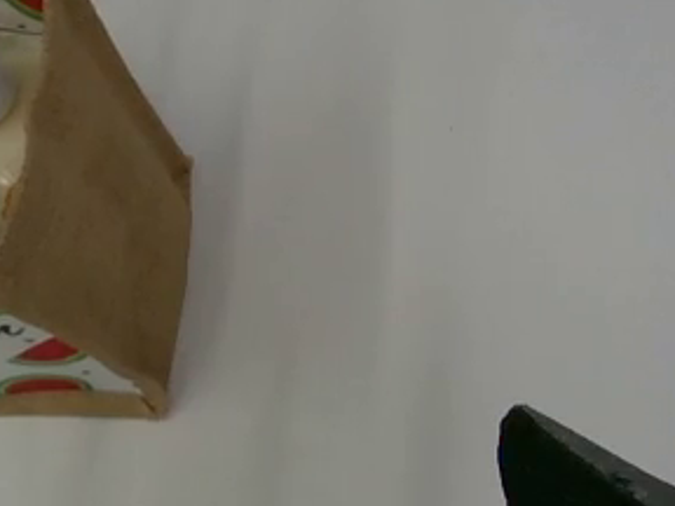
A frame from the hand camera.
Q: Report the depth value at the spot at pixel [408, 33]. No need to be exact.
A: 0.49 m
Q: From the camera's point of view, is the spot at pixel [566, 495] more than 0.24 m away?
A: no
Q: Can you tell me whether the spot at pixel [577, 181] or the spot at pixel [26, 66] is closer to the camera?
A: the spot at pixel [26, 66]
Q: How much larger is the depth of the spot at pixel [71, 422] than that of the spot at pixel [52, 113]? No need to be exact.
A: 0.09 m
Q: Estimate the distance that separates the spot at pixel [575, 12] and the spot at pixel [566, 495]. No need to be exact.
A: 0.40 m
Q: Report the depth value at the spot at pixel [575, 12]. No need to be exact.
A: 0.48 m
